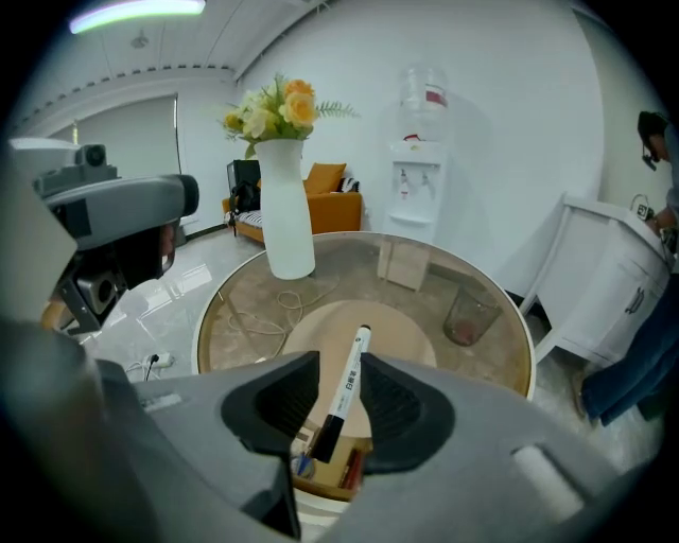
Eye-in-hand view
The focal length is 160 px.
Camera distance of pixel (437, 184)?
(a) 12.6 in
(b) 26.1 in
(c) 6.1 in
(b)
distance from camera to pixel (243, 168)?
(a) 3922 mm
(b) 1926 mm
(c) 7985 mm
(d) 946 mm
(b)
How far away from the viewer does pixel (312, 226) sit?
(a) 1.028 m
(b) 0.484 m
(a)
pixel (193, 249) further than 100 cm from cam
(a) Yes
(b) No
(a)
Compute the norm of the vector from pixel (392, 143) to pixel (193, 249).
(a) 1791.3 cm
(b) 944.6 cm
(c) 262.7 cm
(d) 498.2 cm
(c)
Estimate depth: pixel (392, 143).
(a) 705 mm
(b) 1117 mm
(a)
